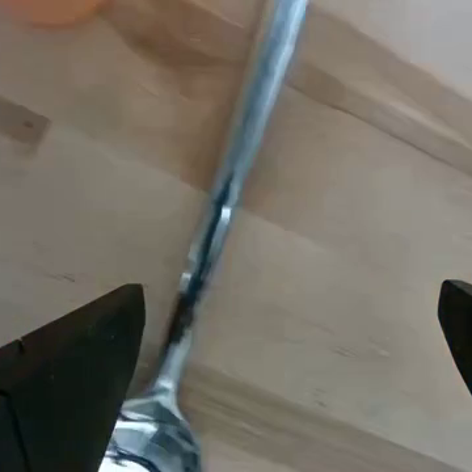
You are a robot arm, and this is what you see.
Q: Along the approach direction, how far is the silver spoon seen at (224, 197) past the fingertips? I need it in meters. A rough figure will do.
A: 0.02
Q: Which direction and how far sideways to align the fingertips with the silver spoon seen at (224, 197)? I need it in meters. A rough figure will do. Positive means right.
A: -0.02
